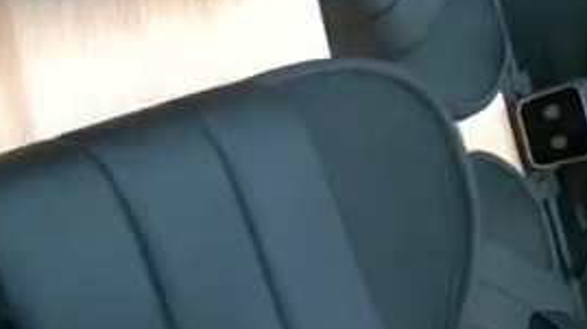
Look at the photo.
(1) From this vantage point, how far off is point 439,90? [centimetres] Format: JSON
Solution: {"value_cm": 39.8}
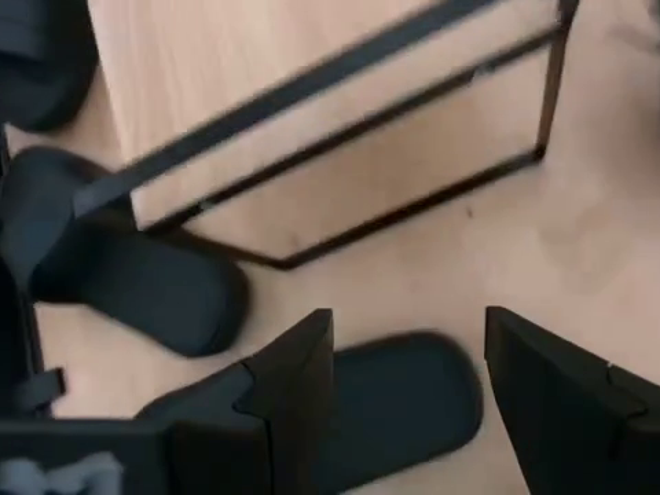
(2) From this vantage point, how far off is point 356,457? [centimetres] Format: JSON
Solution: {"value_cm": 29.8}
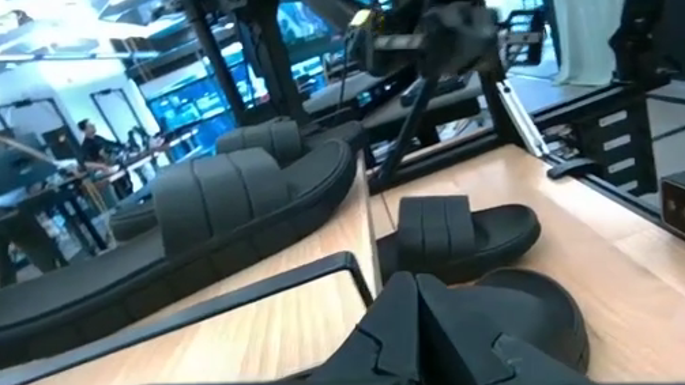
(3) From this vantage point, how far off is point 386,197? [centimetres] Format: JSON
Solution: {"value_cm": 73.7}
